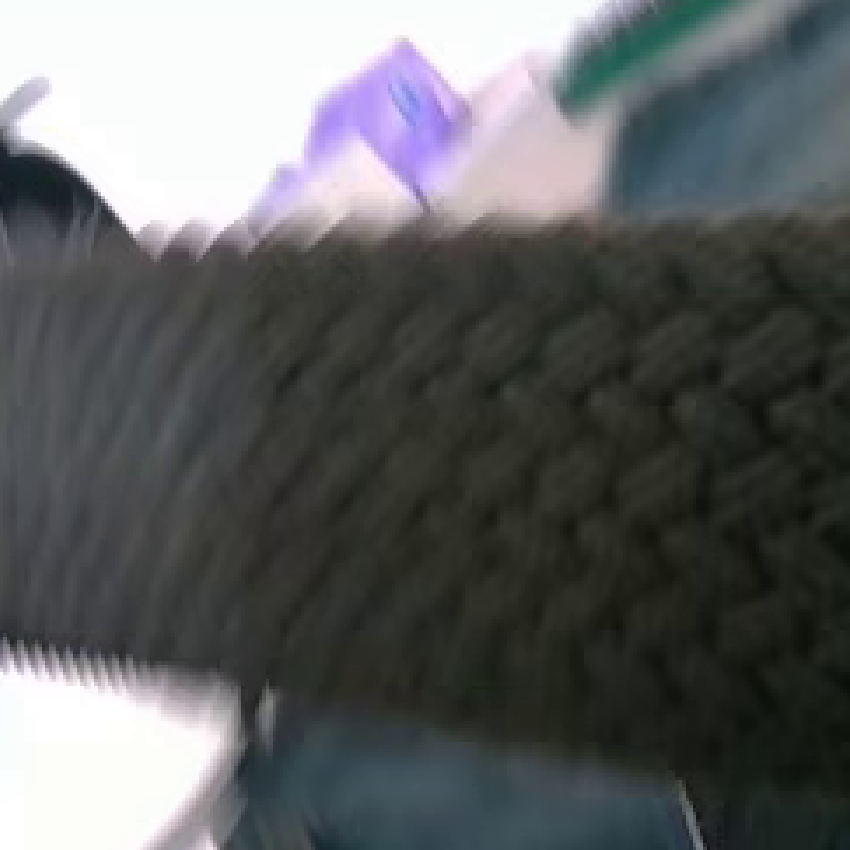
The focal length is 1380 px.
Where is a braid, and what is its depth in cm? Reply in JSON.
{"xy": [701, 536], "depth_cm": 6.9}
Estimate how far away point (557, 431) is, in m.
0.072
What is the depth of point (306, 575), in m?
0.080
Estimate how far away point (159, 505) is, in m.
0.088
